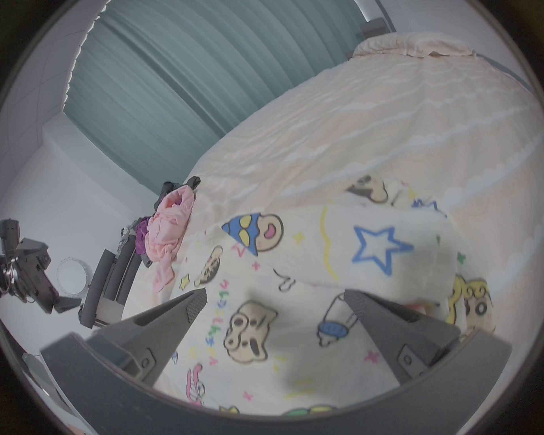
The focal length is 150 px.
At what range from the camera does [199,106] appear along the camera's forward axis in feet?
3.623

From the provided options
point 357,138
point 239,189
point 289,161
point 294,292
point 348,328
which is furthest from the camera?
point 239,189

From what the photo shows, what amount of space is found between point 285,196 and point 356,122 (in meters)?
0.174

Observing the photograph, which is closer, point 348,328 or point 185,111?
point 348,328

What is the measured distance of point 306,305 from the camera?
9.0 cm

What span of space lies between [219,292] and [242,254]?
43 mm

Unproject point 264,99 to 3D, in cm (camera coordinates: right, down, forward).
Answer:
(-6.1, -107.3, 110.2)

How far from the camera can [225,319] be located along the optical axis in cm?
10.4

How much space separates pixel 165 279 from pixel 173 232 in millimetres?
122

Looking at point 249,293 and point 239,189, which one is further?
point 239,189

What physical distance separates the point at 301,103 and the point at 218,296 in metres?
0.573

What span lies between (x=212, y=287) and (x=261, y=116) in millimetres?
808

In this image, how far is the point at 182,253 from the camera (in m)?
0.311

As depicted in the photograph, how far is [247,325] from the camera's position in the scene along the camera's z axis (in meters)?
0.094

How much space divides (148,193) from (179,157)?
883 millimetres

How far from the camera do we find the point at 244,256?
5.08 inches

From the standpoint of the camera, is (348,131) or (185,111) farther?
(185,111)

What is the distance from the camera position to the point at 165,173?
1647 mm

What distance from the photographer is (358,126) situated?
182 millimetres

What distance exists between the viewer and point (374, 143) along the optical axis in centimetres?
14.9

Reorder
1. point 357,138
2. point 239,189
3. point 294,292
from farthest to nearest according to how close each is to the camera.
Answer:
point 239,189 > point 357,138 > point 294,292

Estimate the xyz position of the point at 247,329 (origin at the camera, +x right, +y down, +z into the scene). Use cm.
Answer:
(-1.8, 8.3, 9.2)

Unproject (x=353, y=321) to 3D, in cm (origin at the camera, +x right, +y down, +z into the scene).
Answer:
(5.1, 6.4, 7.1)
